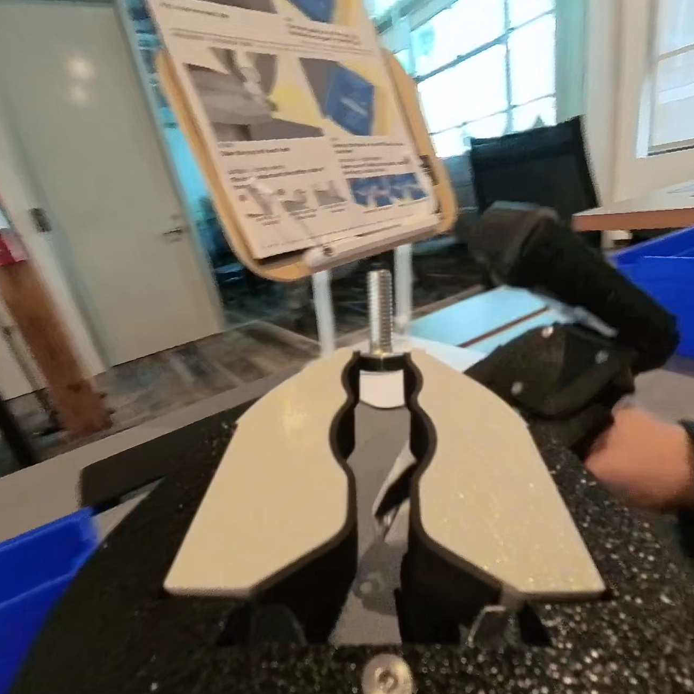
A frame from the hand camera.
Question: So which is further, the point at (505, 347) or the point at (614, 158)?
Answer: point at (614, 158)

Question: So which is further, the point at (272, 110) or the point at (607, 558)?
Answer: point at (272, 110)

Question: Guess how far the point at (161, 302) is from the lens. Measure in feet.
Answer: 12.2

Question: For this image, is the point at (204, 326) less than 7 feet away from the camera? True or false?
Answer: false

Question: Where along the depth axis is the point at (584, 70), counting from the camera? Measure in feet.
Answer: 12.4

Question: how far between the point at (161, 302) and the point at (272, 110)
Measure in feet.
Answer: 11.7

